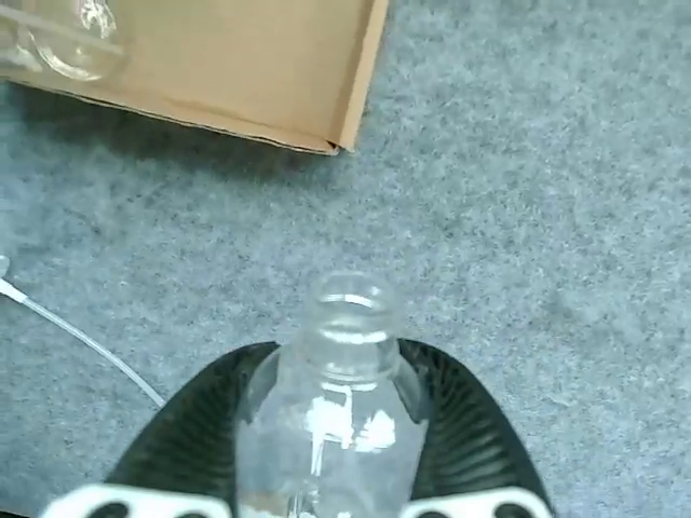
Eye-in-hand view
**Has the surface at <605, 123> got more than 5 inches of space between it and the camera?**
yep

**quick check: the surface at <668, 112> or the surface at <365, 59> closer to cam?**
surface at <365, 59>

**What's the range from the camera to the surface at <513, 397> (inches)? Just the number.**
9.9

